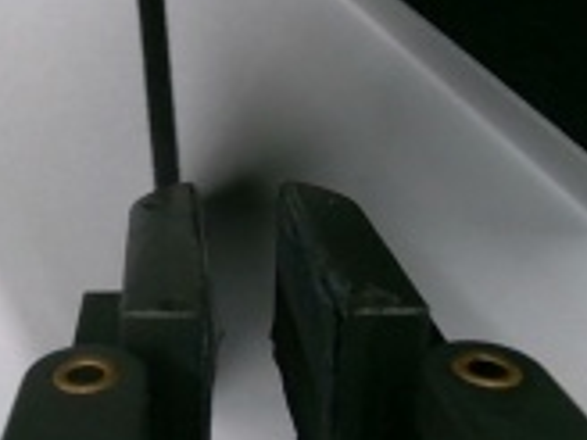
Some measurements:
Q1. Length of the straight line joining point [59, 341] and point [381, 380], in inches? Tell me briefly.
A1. Straight-line distance, point [59, 341] to point [381, 380]: 4.4 in.

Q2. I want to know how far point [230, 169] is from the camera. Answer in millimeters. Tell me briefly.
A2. Measured from the camera, point [230, 169] is 186 mm away.

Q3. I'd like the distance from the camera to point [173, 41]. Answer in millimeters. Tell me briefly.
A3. Point [173, 41] lies at roughly 208 mm from the camera.

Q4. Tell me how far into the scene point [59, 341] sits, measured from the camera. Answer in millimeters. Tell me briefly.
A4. Seen from the camera, point [59, 341] lies at a depth of 171 mm.

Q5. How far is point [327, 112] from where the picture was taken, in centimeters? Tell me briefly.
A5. Point [327, 112] is at a depth of 19.1 cm.

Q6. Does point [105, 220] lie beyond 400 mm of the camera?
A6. no

